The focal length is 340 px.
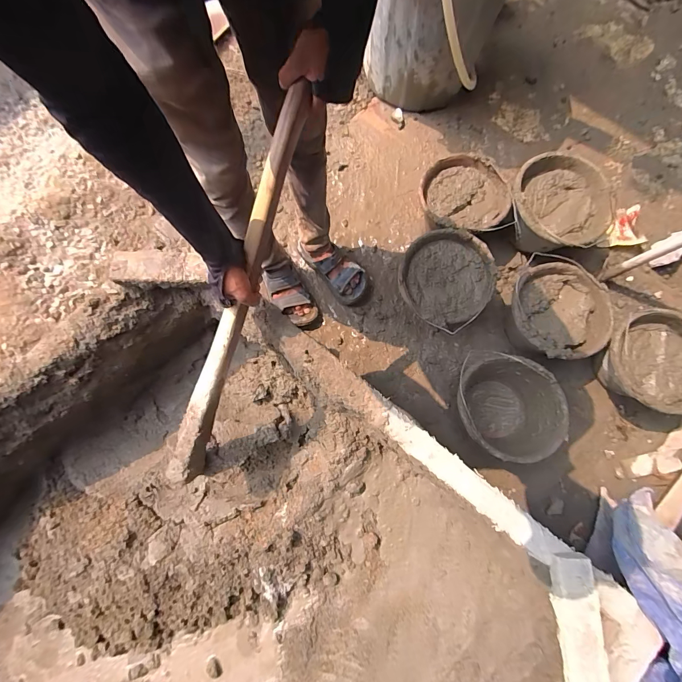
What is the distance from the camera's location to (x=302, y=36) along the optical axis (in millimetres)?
445

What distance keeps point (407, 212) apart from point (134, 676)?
4.757 ft

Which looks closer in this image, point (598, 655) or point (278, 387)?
point (598, 655)

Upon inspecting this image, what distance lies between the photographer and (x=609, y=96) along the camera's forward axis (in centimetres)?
122.7

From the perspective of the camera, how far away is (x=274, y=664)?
32.28 inches

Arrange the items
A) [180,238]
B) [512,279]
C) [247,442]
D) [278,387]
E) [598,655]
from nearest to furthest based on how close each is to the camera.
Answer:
[598,655], [180,238], [247,442], [278,387], [512,279]

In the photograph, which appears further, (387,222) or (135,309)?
(387,222)

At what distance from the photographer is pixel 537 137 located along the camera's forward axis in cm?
119.2

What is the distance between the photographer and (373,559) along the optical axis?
2.807ft

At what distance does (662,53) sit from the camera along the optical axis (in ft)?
4.12

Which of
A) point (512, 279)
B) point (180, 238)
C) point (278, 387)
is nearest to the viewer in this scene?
point (180, 238)

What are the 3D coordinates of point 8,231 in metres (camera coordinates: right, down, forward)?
(-0.990, -0.326, 1.018)

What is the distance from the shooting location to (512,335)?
101.3cm

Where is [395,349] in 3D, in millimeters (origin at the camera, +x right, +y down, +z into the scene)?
(164, 26, 1021)

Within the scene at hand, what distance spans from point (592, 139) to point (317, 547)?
1566 millimetres

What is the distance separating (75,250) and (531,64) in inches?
67.43

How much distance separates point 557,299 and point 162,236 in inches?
38.52

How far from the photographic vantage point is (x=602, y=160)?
1168 mm

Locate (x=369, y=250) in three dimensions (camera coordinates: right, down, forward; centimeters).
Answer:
(9.2, -28.9, 109.4)

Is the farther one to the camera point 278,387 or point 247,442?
point 278,387

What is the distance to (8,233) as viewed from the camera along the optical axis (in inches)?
40.02

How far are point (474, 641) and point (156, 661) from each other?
0.76m

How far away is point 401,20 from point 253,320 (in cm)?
95.9
